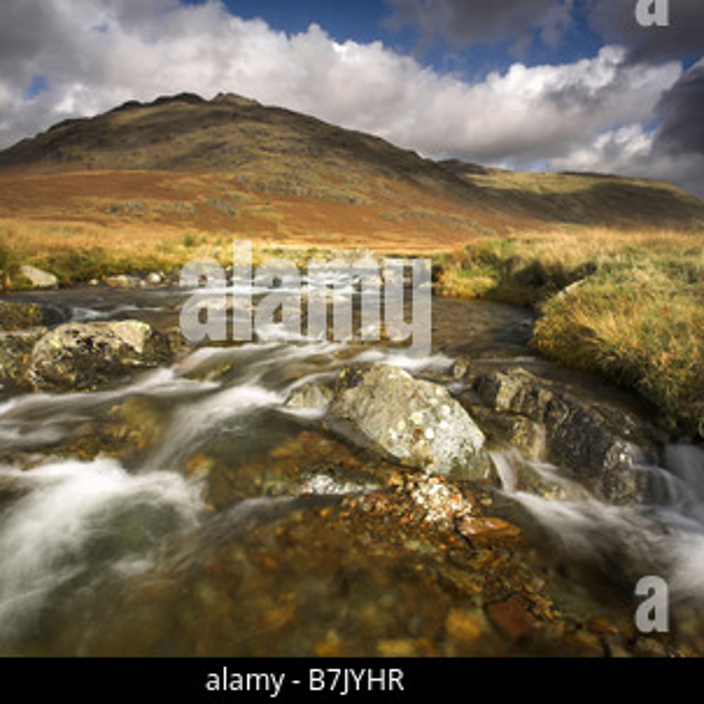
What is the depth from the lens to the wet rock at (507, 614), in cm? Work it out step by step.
Edge pixels: (501, 599), (521, 637)
Physical span across the line of sight ~ 25.6 cm
Span in pixels = sqrt((521 - 501)**2 + (637 - 599)**2) = 43 px
Focal length ~ 430 px
Depth = focal length * physical span / span in pixels = 430 * 25.6 / 43 = 256.0 cm
